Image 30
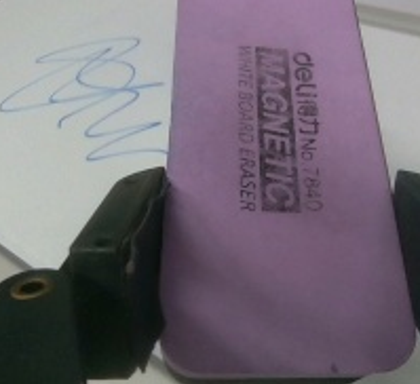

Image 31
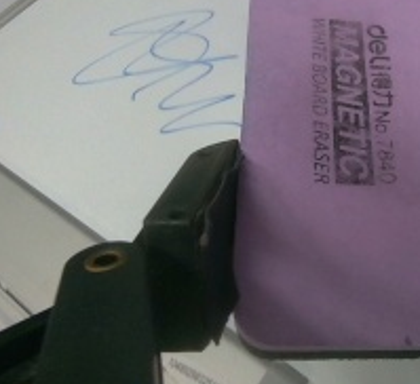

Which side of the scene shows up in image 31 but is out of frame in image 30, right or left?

left

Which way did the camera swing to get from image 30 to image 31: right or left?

left

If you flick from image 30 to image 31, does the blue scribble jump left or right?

right

